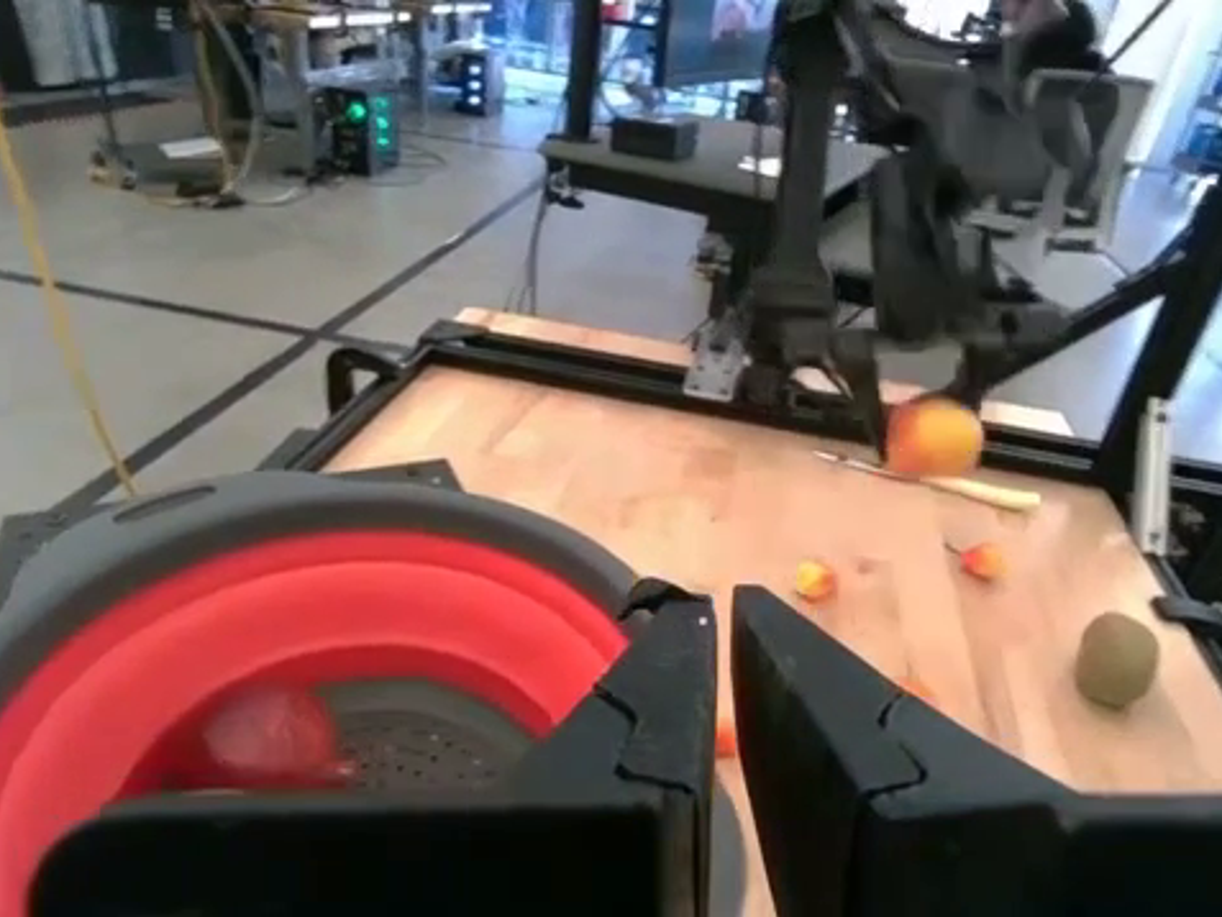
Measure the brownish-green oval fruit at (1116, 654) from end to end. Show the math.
True size ≈ 6.5 cm
Endpoints: (1116, 613), (1116, 708)
Size in pixels = 708 - 613 = 95 px
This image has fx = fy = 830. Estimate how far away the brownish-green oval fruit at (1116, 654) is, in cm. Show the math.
Distance from the camera = focal length × true size / size in pixels = 830 × 6.5 / 95 = 56.8 cm
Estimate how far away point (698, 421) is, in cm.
87.0
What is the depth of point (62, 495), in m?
2.02
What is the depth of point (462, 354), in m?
0.92
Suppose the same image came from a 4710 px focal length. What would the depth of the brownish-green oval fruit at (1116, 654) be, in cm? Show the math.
Distance from the camera = focal length × true size / size in pixels = 4710 × 6.5 / 95 = 322.3 cm
